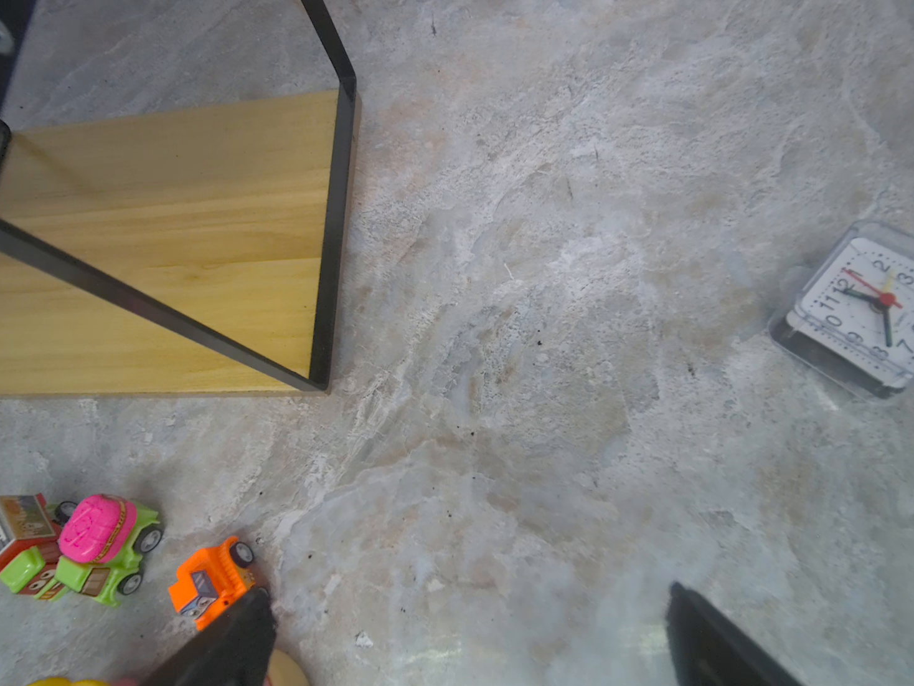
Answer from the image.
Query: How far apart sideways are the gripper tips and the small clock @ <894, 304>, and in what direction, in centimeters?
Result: right 18.3 cm
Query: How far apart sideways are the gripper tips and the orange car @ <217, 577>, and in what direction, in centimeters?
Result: left 11.9 cm
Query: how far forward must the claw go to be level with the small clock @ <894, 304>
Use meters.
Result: 0.108 m
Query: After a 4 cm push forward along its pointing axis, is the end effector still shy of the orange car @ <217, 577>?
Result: yes
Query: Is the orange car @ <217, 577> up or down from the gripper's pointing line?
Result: down
